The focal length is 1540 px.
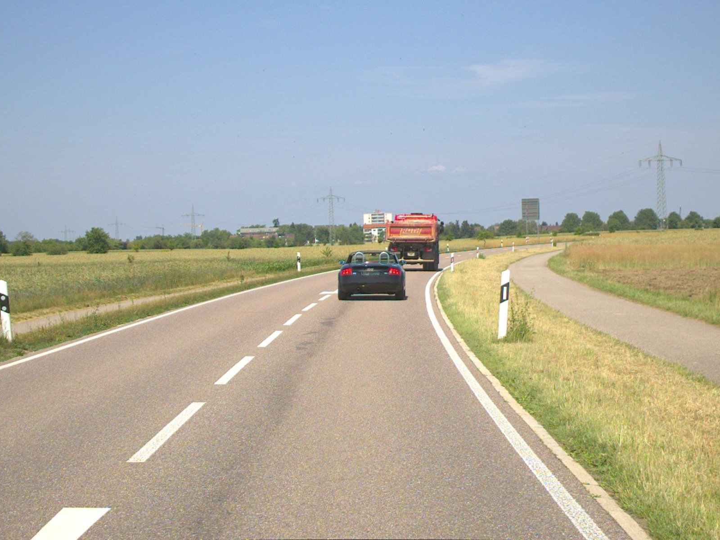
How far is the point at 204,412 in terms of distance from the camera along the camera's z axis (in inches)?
539

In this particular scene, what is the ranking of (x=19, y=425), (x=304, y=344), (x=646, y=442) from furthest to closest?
(x=304, y=344)
(x=19, y=425)
(x=646, y=442)

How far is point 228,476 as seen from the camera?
32.8 ft

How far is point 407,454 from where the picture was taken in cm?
1106

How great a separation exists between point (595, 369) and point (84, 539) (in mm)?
10991

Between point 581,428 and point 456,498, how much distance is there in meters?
3.14

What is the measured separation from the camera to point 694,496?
9004 mm

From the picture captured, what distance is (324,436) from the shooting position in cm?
1210

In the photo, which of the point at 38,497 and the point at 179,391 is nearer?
the point at 38,497

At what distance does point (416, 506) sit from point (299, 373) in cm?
893

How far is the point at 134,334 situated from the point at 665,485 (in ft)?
55.5

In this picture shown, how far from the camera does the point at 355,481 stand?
32.1 ft

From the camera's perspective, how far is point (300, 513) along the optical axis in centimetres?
864

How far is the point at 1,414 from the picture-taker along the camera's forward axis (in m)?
13.6

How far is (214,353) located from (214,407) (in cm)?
682

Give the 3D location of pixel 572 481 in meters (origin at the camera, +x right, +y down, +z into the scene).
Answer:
(1.36, 1.34, 9.87)

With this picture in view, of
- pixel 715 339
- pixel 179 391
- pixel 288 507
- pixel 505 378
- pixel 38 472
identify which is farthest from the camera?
pixel 715 339

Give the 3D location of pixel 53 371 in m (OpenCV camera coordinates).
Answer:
(-3.59, 1.18, 18.05)

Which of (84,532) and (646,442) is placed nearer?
(84,532)

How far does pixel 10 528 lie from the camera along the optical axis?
27.0ft

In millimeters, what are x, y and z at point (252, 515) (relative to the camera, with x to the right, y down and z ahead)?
(-607, 1372, 8690)

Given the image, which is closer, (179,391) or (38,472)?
(38,472)

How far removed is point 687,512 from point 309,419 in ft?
17.6
